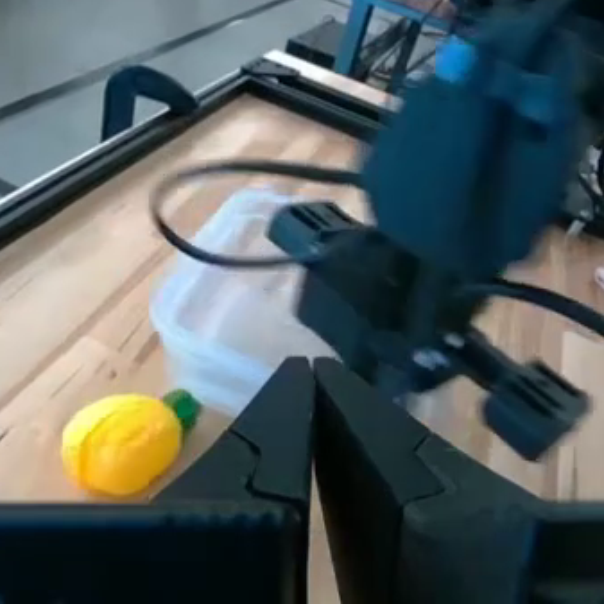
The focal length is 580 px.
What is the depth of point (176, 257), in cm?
45.1
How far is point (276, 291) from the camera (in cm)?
44.6
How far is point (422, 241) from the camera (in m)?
0.201
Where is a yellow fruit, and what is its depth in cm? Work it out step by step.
Pixel: (122, 440)
Opposite edges: (78, 483), (161, 401)
Apparent size = √((161 − 78)² + (483 − 401)²) = 117 px
Real size ≈ 5.5 cm
Distance = focal length × real size / apparent size = 580 × 5.5 / 117 = 27.3 cm
